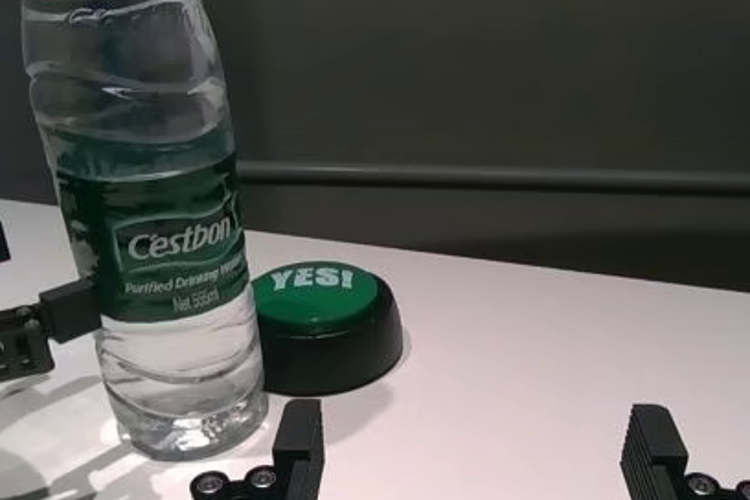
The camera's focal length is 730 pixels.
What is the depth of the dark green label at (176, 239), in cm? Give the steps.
True size ≈ 5.5 cm
Edges: (75, 251), (241, 232)
Apparent size = sqrt((241 - 75)^2 + (251 - 232)^2) = 167 px
Depth = focal length * true size / apparent size = 730 * 5.5 / 167 = 24.0 cm
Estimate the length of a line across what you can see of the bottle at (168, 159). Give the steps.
True size ≈ 5.7 cm
Edges: (55, 186), (233, 145)
Apparent size = sqrt((233 - 55)^2 + (186 - 145)^2) = 183 px
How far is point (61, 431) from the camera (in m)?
0.307
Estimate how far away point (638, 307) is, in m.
0.389
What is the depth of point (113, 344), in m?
0.257
